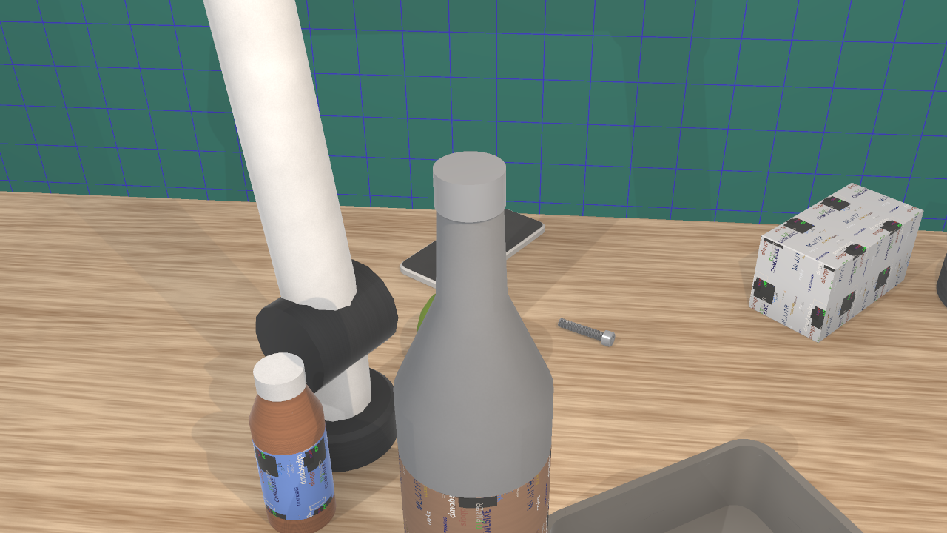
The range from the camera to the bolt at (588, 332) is 0.769 metres.
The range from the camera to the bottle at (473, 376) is 0.408 metres.
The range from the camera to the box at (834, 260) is 0.736 metres.
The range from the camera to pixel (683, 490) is 0.586 metres.
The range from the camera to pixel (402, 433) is 0.438 metres.
